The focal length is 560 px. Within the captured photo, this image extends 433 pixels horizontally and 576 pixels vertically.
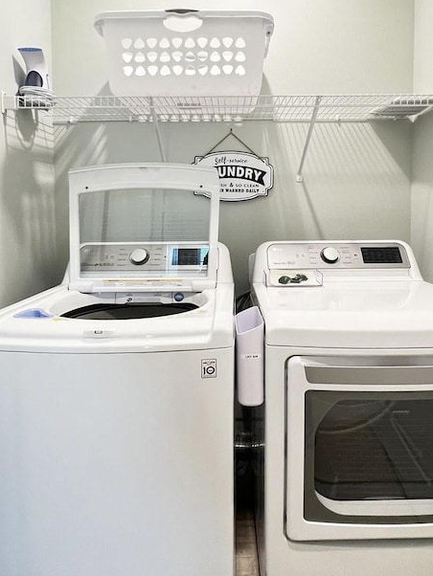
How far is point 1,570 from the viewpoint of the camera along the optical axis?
1.47 meters

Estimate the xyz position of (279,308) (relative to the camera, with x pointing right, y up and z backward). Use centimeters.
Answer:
(18, -6, -156)

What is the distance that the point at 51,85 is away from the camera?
2.37 metres

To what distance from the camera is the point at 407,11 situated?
2353mm

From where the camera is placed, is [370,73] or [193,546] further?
[370,73]

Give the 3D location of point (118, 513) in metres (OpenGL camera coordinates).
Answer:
(-0.24, -0.55, -1.41)

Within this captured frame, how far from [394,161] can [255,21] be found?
96 centimetres

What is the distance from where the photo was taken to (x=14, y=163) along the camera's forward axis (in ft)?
6.82

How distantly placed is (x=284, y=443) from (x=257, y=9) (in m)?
1.83

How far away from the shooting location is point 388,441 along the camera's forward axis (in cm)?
146

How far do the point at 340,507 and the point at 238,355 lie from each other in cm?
48

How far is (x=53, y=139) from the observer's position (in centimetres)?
245

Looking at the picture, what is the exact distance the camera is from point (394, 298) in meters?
1.71

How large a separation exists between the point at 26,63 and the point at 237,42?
2.60ft

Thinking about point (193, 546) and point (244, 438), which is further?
point (244, 438)

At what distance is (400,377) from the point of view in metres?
1.40

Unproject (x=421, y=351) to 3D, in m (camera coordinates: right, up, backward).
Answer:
(0.52, -0.16, -1.39)

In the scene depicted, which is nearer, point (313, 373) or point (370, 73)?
point (313, 373)

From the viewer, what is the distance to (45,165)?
2.38m

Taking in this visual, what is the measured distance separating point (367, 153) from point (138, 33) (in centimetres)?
112

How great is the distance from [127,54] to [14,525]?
1.45 m
